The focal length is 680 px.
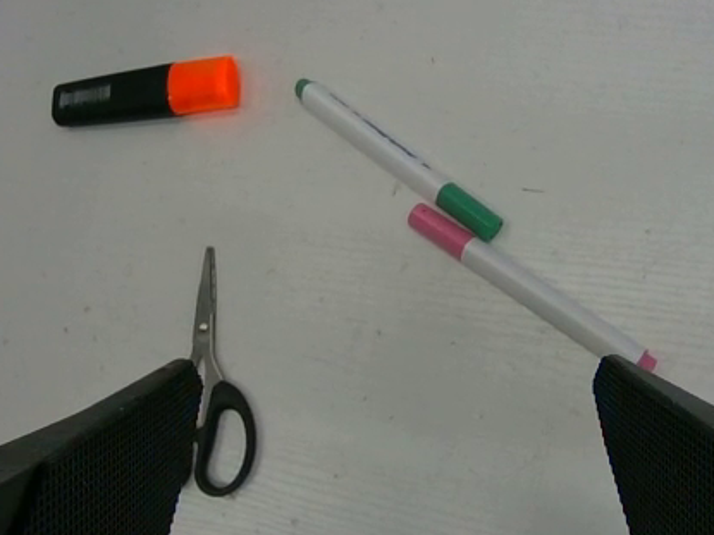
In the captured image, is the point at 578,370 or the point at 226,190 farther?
the point at 226,190

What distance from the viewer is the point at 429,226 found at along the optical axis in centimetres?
30.2

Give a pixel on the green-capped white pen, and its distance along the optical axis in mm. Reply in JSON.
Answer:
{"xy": [398, 159], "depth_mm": 315}

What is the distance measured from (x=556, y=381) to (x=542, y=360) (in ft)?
0.034

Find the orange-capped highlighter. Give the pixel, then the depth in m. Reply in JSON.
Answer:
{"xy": [150, 92], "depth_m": 0.349}

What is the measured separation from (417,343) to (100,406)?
19.7 centimetres

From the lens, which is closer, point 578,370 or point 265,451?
point 578,370

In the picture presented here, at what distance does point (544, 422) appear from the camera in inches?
10.99

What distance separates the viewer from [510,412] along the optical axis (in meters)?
0.284

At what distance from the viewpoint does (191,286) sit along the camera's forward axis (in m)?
0.339

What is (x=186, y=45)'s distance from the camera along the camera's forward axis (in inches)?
14.46

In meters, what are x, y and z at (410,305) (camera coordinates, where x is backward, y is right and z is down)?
(-0.305, 0.024, 0.017)

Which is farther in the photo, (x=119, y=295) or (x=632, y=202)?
(x=119, y=295)

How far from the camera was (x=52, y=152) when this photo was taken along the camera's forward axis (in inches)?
14.91

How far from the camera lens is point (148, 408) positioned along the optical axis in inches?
4.85

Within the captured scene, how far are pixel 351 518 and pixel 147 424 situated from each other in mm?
194

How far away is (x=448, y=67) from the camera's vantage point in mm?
322

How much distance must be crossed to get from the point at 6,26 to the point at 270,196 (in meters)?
0.205

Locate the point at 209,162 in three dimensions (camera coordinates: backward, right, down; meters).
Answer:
(-0.349, -0.074, -0.053)
